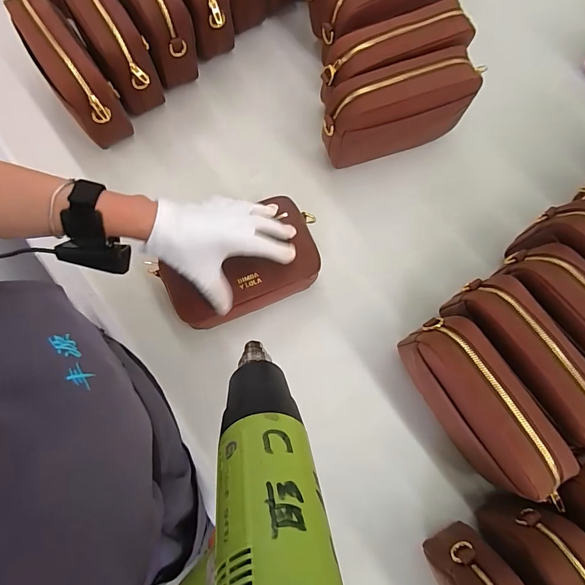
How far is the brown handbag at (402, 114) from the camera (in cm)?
50.7
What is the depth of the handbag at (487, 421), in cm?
40.4
